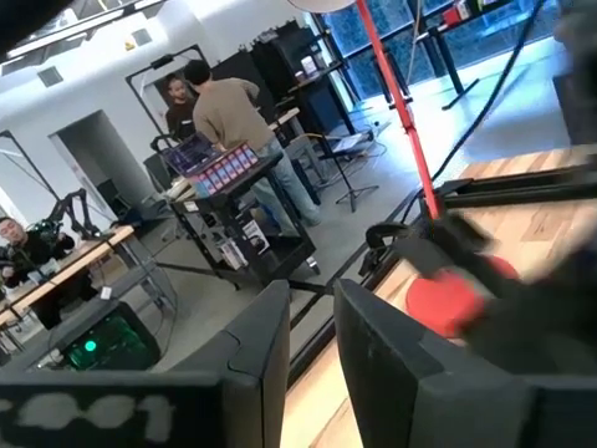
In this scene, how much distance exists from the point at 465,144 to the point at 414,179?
19.41 inches

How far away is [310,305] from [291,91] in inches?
93.58

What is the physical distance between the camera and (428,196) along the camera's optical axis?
0.562 m

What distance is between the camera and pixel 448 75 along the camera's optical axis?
4.657 m

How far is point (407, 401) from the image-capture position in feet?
0.205

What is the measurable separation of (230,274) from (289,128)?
1.562 metres

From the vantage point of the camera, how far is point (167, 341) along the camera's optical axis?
2822 mm

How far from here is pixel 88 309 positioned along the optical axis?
2.529m

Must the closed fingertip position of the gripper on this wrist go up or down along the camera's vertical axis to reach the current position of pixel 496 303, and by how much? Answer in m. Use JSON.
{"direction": "down", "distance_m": 0.022}

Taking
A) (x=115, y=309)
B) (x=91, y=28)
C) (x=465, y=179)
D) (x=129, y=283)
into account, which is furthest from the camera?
(x=91, y=28)

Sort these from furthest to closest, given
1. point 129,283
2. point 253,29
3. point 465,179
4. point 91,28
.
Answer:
point 253,29, point 91,28, point 129,283, point 465,179

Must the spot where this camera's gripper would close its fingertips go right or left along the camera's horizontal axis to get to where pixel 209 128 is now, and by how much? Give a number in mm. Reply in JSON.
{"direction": "left", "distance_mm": 599}

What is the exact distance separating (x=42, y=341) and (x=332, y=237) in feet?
6.939

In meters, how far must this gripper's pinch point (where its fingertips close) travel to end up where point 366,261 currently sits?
0.627

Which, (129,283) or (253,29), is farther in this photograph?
(253,29)

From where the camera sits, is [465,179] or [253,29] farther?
[253,29]

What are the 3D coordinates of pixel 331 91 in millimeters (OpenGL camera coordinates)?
(362, 1478, -4533)

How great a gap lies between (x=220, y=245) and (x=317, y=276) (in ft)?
2.348

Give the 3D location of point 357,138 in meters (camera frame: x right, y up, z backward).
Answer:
(0.647, 0.942, -4.509)

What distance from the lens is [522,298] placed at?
0.675ft

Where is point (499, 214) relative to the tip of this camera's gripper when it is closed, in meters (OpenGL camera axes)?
(0.337, 0.036, -0.592)

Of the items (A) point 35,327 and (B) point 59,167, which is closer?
(A) point 35,327

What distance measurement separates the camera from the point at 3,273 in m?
2.690

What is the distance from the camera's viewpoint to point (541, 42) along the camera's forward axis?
4279 millimetres

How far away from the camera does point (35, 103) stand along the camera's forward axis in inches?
172.12

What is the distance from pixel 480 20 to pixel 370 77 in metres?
1.265

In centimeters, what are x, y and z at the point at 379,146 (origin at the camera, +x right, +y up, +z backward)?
(88.9, 85.5, -449.3)
